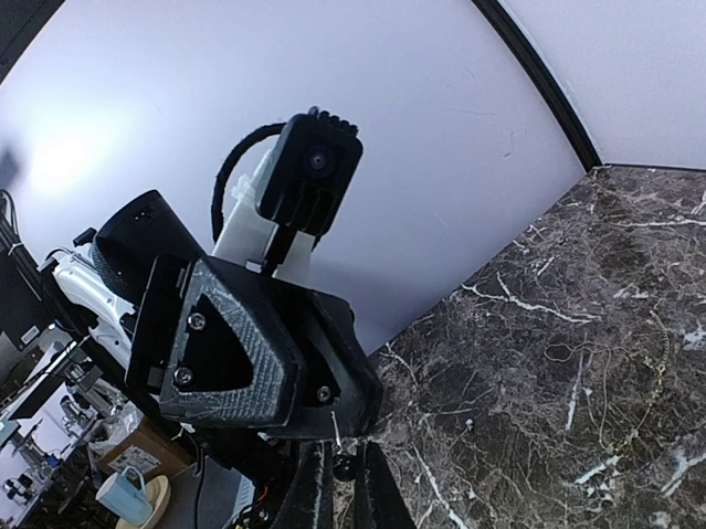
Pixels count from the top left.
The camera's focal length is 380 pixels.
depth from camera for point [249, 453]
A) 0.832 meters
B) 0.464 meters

B

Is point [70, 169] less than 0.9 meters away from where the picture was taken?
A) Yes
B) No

A

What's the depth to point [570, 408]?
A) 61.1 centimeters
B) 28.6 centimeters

B

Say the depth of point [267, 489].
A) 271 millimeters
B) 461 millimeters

B

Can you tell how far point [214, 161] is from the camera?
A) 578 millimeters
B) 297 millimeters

A

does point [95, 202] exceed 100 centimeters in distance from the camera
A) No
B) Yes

A

